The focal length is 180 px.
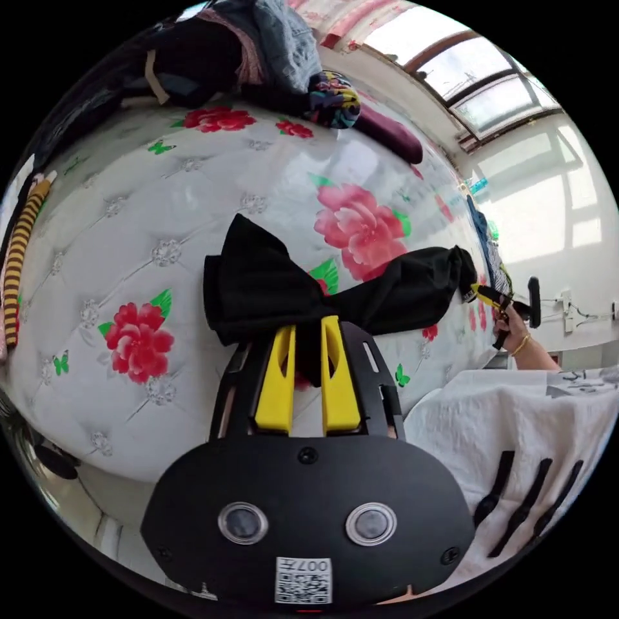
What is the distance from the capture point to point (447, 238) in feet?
1.556

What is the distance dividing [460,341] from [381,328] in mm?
346

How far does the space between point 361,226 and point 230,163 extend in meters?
0.241

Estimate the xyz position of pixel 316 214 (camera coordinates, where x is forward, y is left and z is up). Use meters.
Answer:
(0.252, -0.009, 0.151)

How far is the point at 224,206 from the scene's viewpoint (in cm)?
19.6

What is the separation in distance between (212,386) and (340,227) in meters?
0.277

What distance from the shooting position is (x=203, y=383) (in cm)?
16.1

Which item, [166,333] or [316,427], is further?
[316,427]

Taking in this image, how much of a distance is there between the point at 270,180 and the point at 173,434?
0.358m

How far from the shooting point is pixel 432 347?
32.6cm

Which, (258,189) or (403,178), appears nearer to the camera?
(258,189)

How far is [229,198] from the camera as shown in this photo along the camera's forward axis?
7.90 inches

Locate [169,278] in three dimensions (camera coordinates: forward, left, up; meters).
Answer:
(0.161, 0.155, 0.039)

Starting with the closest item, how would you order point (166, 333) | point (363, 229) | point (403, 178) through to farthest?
1. point (166, 333)
2. point (363, 229)
3. point (403, 178)

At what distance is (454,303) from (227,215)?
0.552 metres

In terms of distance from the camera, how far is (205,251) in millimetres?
182

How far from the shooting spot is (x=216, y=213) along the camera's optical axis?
19.1 centimetres

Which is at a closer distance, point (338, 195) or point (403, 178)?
point (338, 195)

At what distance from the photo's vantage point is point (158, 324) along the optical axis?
0.151m

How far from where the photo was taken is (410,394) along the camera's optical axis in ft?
0.904

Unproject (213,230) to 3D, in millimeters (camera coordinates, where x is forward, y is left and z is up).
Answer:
(187, 119, 101)

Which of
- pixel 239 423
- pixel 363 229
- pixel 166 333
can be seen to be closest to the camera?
pixel 239 423

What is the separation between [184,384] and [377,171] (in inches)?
22.64
